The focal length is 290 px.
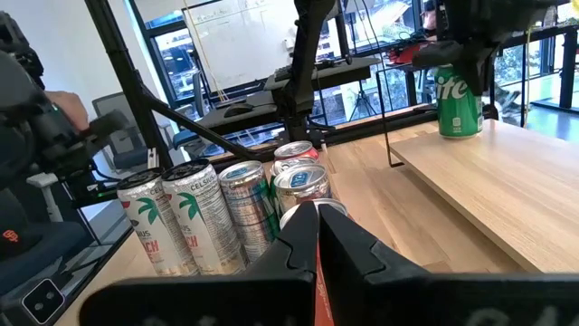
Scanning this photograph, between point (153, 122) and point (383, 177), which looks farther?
point (153, 122)

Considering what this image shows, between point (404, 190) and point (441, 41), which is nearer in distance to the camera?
point (441, 41)

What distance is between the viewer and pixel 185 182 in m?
0.301

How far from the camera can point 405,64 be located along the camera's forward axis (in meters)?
2.549

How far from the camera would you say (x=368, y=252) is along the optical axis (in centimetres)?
6.8

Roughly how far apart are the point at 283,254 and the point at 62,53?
379.6 centimetres

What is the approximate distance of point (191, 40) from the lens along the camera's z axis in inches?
134.05

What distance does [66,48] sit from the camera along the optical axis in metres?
2.922

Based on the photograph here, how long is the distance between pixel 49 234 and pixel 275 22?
9.293 ft

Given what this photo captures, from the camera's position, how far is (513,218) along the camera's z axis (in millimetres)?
288

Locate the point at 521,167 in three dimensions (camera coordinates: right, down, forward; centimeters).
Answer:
(28.4, 0.6, 36.5)

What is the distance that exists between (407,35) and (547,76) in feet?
5.592

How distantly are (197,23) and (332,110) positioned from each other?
1842mm

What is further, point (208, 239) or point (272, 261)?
point (208, 239)

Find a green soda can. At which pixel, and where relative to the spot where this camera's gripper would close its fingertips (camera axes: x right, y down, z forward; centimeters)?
(459, 102), offset (25.0, -11.4, 35.4)

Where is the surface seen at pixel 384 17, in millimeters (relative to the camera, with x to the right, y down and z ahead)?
(1011, -1643, 3289)

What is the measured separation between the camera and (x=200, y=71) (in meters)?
3.480

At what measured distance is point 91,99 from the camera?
3.132m
